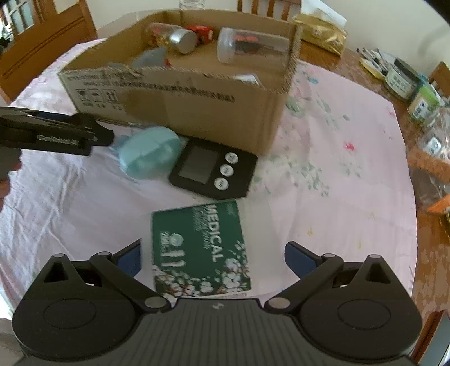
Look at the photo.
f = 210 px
How wide is the black digital timer at x=211, y=169, so I know how far to open the claw? Tell me briefly.

Around 6.7cm, I'd say.

Can you tell how far the black digital timer at x=211, y=169 is from the camera? Answer in a sentence.

I'd say 18.0cm.

